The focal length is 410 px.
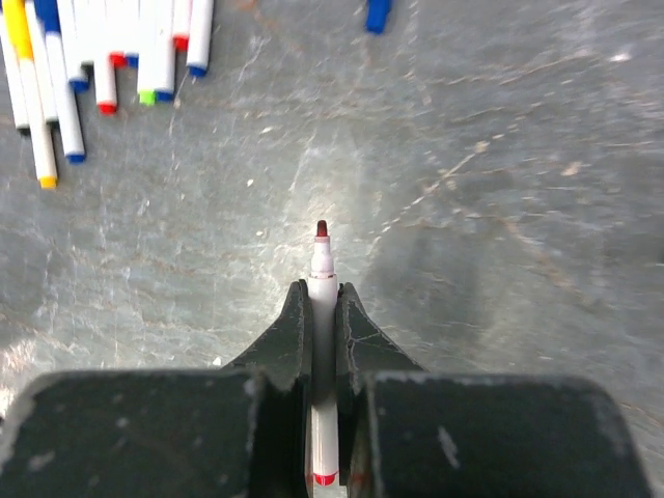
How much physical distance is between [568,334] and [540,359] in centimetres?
1.5

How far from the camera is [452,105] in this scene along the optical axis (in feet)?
0.57

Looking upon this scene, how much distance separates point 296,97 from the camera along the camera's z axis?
0.637 feet

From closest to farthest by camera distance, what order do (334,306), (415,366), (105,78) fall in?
(415,366)
(334,306)
(105,78)

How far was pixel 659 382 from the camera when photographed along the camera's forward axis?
0.519 feet

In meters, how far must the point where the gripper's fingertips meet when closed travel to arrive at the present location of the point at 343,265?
0.04

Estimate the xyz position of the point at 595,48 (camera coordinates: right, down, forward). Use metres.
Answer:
(0.104, -0.079, 0.158)

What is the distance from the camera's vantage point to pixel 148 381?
0.03 meters

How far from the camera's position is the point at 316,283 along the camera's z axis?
13.0cm

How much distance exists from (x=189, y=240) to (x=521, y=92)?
17.3cm

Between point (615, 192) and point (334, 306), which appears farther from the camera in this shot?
point (615, 192)

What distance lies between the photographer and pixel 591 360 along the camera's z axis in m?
0.17

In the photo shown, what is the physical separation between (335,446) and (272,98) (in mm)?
175

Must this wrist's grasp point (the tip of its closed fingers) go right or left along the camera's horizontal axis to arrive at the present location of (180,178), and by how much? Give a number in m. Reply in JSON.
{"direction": "left", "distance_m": 0.079}

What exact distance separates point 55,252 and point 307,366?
9.25 inches

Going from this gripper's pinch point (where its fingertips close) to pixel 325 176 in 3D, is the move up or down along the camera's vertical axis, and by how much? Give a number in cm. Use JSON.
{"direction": "up", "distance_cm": 5.2}

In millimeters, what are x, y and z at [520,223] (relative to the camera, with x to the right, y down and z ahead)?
(79, -11, 169)

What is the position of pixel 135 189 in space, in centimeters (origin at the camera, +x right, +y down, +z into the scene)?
(-10.9, -3.4, 22.4)

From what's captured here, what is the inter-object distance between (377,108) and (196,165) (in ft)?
0.32

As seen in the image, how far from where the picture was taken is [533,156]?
16.6 centimetres

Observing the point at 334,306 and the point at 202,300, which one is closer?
the point at 334,306

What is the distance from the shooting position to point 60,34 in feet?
0.74

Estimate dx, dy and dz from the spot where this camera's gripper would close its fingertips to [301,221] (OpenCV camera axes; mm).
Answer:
(-13, -31, 48)

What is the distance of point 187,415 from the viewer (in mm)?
32

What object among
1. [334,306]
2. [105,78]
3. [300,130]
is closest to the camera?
[334,306]

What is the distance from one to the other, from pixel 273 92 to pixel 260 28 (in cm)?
3.2

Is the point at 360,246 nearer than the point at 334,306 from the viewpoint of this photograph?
No
